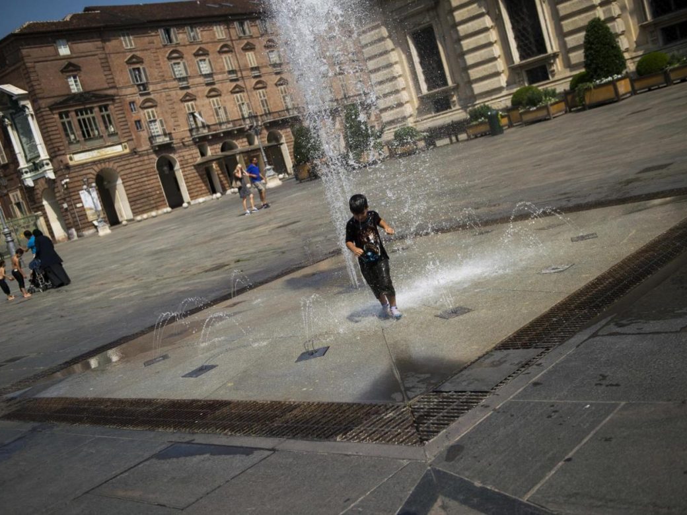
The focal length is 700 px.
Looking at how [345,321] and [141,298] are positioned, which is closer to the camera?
[345,321]

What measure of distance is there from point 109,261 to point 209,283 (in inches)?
444

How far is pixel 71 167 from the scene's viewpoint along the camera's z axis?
49274 mm

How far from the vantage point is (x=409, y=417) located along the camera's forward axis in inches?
170

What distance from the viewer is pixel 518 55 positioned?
27.3 meters

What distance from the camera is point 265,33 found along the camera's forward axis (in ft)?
217

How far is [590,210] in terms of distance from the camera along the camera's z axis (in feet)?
28.1

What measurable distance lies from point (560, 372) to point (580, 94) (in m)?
21.8

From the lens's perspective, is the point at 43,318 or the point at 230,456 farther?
the point at 43,318

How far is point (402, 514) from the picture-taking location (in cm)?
322

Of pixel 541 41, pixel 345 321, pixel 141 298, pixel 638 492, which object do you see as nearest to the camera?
pixel 638 492

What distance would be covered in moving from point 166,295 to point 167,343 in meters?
3.83

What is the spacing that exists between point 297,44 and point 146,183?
32874mm

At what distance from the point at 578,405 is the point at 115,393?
480 centimetres

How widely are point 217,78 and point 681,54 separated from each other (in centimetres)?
4534

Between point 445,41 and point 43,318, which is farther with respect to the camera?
point 445,41

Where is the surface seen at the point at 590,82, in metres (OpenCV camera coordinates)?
(8.46, -6.00, 23.78)

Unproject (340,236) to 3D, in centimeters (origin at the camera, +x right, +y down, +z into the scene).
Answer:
(-5, -38, 1232)

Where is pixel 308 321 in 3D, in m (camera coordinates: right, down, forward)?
(-0.38, 0.68, 7.52)

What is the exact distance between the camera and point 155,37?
188ft

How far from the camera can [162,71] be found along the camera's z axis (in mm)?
57269

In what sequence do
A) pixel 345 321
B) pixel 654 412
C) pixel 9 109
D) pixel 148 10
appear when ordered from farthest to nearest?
pixel 148 10 → pixel 9 109 → pixel 345 321 → pixel 654 412

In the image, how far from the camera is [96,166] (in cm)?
5087
